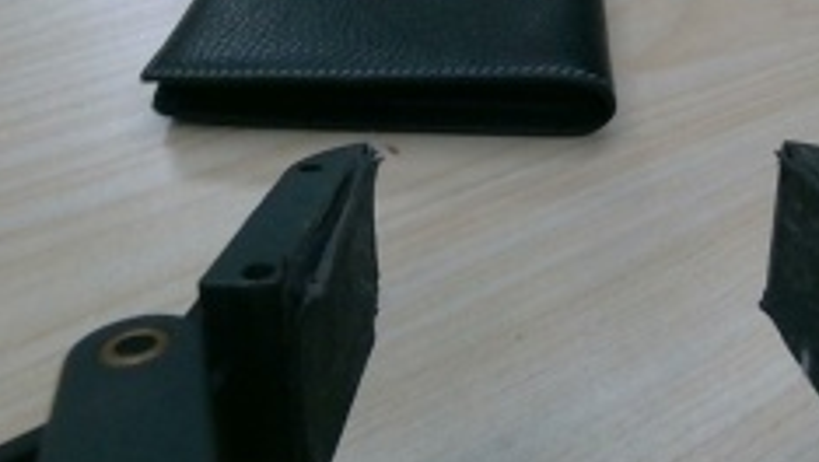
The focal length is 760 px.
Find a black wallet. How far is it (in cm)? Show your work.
Location: (407, 19)
Edges: (183, 15), (603, 15)
Apparent size = 603 - 183 = 420 px
Actual size ≈ 11.0 cm
Distance from the camera = focal length * actual size / apparent size = 760 * 11.0 / 420 = 19.9 cm
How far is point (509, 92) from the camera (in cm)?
18.2
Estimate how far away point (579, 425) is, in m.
0.135
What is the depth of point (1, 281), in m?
0.153
